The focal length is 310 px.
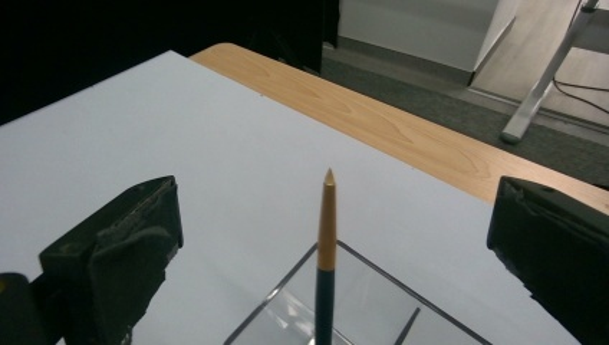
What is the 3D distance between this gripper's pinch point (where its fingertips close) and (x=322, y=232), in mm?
15

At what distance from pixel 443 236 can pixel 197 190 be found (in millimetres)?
210

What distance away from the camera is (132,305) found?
6.7cm

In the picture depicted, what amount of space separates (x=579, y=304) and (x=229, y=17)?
1334mm

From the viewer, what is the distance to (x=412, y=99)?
1.506m

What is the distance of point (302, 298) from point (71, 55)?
85.4cm

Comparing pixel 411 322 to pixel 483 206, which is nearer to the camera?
pixel 411 322

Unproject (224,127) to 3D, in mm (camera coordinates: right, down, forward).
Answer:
(-87, -49, 342)

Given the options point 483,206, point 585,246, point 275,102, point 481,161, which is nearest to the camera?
point 585,246

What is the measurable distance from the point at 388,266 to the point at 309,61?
123.0 cm

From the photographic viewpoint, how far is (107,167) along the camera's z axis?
30.6cm

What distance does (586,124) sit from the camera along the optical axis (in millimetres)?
1325

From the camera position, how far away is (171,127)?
1.133ft

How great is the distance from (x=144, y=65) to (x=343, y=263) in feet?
1.316

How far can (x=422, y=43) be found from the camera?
5.046ft

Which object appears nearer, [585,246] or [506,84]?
[585,246]

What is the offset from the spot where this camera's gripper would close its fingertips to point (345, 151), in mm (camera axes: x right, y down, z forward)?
(32, -27, 196)

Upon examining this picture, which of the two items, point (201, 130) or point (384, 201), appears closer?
point (384, 201)

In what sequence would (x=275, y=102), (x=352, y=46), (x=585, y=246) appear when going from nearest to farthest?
(x=585, y=246), (x=275, y=102), (x=352, y=46)

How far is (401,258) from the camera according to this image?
23.0 centimetres

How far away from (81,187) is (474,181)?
0.373 m

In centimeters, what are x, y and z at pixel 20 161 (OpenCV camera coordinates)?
(-28.7, -1.1, 31.5)

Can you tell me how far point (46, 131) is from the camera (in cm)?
34.7

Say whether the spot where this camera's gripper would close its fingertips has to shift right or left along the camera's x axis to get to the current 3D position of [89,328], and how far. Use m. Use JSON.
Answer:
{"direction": "left", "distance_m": 0.048}

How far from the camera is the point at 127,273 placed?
0.212 feet

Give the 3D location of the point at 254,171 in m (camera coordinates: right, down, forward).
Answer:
(-0.046, 0.000, 0.295)

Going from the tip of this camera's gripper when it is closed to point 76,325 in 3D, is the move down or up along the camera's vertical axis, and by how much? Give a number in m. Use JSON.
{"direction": "down", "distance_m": 0.022}
